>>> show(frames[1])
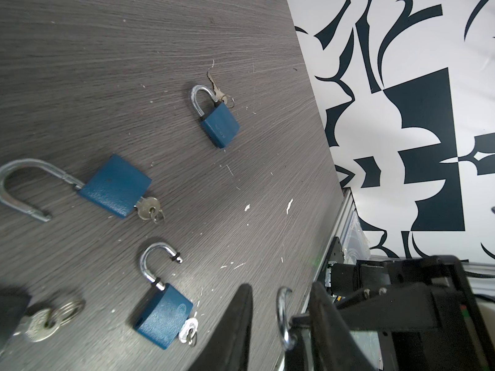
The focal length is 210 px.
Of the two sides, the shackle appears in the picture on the left.
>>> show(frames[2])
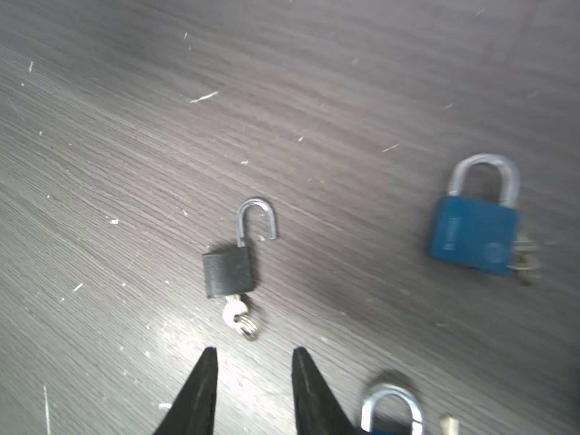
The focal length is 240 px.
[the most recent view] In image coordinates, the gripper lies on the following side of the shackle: left.
